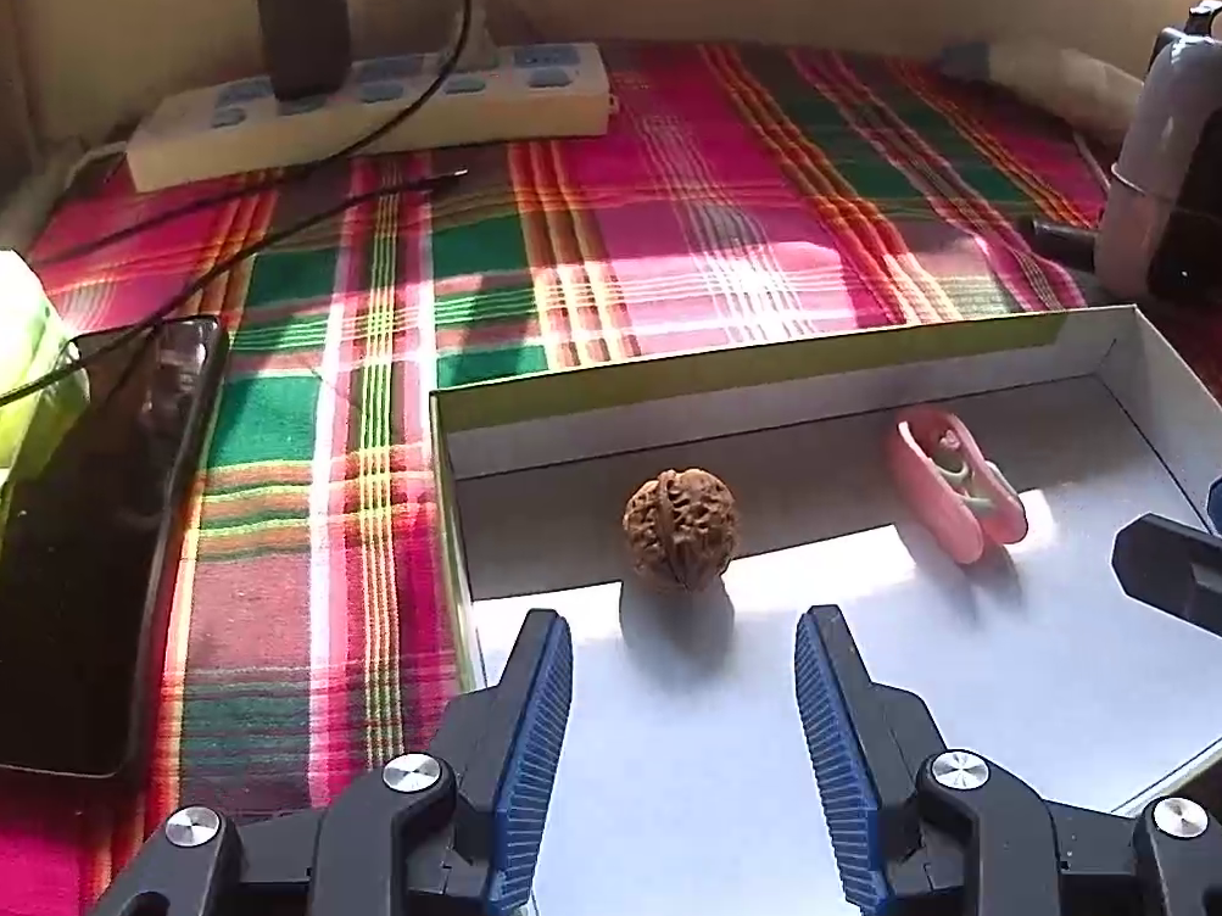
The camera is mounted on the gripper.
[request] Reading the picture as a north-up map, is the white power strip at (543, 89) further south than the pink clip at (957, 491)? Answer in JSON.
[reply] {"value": "no"}
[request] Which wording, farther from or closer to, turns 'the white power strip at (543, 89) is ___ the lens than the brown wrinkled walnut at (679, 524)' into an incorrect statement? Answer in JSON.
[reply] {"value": "closer to"}
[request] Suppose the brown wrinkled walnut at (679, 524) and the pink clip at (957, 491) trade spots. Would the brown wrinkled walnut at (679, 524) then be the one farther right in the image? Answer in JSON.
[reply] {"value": "yes"}
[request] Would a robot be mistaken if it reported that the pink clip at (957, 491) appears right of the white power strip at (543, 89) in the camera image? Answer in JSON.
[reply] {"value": "no"}
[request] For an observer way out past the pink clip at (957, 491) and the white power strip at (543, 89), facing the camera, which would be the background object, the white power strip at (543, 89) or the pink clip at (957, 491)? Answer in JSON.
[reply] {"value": "the pink clip"}
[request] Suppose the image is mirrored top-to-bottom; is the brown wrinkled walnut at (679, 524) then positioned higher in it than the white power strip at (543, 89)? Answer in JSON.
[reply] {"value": "yes"}
